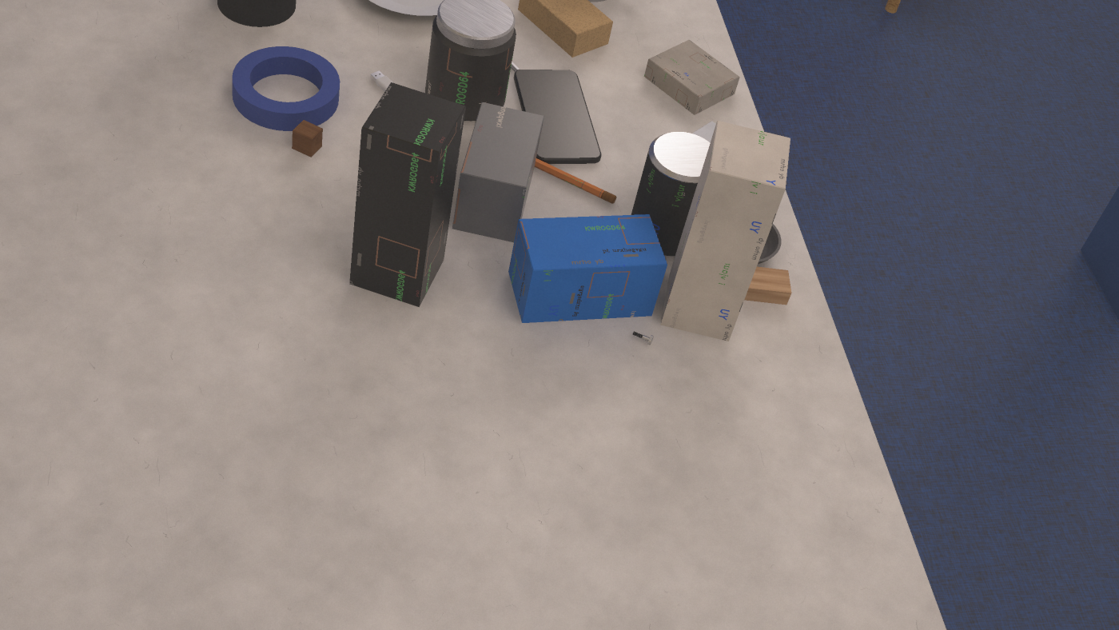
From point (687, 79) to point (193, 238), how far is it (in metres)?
0.590

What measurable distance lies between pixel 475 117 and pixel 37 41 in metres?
0.474

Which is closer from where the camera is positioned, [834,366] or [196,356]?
[196,356]

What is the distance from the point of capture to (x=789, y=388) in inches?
53.94

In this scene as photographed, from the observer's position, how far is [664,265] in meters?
1.351

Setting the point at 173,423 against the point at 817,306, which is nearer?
the point at 173,423

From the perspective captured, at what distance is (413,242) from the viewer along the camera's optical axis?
1305mm

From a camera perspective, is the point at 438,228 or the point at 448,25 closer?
the point at 438,228

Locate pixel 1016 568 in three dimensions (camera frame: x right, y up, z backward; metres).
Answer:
(0.746, -0.413, -2.343)

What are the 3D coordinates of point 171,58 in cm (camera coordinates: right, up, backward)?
(-41.9, 27.7, -155.1)

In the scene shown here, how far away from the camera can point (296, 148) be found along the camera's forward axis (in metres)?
1.481

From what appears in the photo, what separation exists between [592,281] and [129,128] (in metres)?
0.511

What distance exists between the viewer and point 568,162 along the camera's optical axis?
153.6 centimetres

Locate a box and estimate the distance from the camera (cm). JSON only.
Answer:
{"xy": [586, 268], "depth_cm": 133.1}

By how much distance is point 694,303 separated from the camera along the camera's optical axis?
1.369 m

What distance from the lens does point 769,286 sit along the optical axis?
143.4 centimetres

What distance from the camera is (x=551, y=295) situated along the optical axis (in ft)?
4.426

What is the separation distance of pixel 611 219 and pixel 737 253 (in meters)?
0.136
